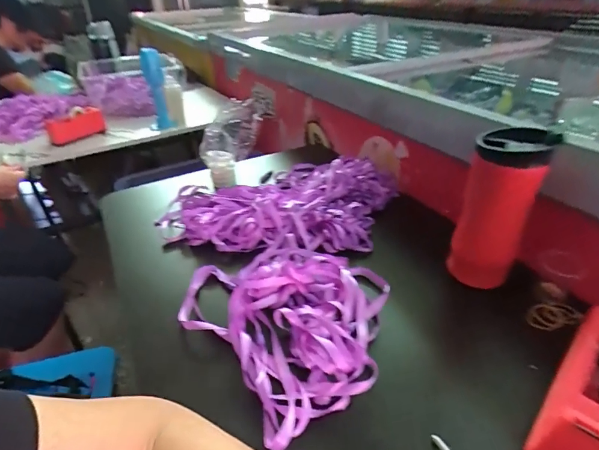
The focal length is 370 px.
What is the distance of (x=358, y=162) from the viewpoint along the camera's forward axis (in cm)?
70.7

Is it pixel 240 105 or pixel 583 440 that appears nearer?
pixel 583 440

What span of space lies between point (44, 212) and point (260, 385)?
7.389ft

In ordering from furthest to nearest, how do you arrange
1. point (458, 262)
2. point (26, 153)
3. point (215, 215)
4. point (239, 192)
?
1. point (26, 153)
2. point (239, 192)
3. point (215, 215)
4. point (458, 262)

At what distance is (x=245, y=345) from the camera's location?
0.409 metres

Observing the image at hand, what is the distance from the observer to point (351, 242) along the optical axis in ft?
1.798

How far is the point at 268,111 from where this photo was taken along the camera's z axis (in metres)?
1.278

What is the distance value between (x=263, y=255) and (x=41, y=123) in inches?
45.07

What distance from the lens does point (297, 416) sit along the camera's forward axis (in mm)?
339

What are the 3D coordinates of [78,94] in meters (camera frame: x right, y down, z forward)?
(-0.931, -0.548, 1.569)

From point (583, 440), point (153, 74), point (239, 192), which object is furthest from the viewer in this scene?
point (153, 74)

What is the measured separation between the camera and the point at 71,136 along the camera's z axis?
45.87 inches

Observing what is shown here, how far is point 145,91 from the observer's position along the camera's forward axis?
1.358 metres

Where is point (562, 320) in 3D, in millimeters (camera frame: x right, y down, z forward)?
(308, 112, 436)

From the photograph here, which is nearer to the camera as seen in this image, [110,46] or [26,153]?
[26,153]

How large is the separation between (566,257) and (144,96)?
1.376 meters

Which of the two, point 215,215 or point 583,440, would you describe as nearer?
point 583,440

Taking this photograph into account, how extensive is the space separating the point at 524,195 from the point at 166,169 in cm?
113.3

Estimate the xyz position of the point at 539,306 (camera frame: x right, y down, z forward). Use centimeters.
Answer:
(29.1, 9.9, 45.2)

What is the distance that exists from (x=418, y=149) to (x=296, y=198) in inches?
8.86

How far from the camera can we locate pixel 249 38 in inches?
69.66

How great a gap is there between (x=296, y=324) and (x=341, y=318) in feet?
0.176

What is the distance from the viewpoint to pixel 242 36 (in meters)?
1.741
